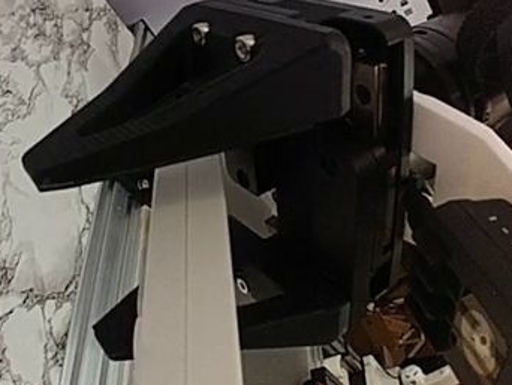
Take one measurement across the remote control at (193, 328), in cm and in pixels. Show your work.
Physical size ~ 1.9 cm
Opposite edges: (136, 328), (237, 328)
Size in the image = 237 - 136 = 101 px
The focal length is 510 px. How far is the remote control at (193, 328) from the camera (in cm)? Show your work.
Distance = focal length * physical size / size in the image = 510 * 1.9 / 101 = 9.6 cm
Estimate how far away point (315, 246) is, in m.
0.162
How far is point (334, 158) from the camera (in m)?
0.140
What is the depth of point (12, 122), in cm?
39.5
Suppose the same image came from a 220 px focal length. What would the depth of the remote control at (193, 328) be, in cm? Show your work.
Distance = focal length * physical size / size in the image = 220 * 1.9 / 101 = 4.1 cm
